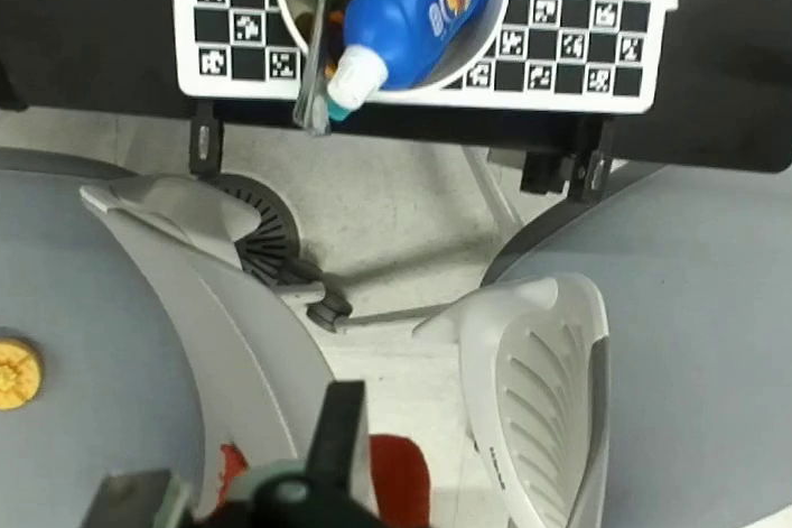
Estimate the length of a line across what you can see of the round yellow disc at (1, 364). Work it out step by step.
Real span ≈ 7.2 cm
Edge pixels: (1, 340), (1, 409)
Span in pixels = 409 - 340 = 69 px
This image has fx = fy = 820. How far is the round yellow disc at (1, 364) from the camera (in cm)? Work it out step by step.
Depth = focal length * real span / span in pixels = 820 * 7.2 / 69 = 85.6 cm
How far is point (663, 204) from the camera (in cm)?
84.8
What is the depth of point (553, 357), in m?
0.68
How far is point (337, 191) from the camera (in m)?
1.31
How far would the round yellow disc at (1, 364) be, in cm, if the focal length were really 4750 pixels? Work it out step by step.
Depth = focal length * real span / span in pixels = 4750 * 7.2 / 69 = 495.7 cm
